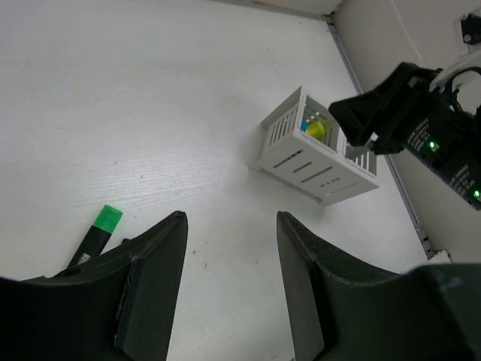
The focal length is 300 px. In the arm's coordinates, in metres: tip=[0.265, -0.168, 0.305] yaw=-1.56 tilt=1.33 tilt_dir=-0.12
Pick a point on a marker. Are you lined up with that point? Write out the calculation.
Marker: at (101, 231)
Where the gripper would land, going straight down: (134, 274)
Error right in the picture ≈ -0.049 m
Error up in the picture ≈ 0.049 m
Picture right, in the arm's axes = (cos(yaw), sin(yaw)) = (cos(-1.56), sin(-1.56)) = (0.011, -1.000)
Picture up, in the arm's axes = (-sin(yaw), cos(yaw)) = (1.000, 0.011)
Move = error right · picture right + error up · picture up = -0.049 · (0.011, -1.000) + 0.049 · (1.000, 0.011) = (0.048, 0.050) m
Goal = tip + move = (0.265, -0.168) + (0.048, 0.050) = (0.313, -0.118) m
Length of the move = √(0.048² + 0.050²) = 0.069 m
Lined up (within 0.02 m)? 0.069 ≥ 0.02, so no
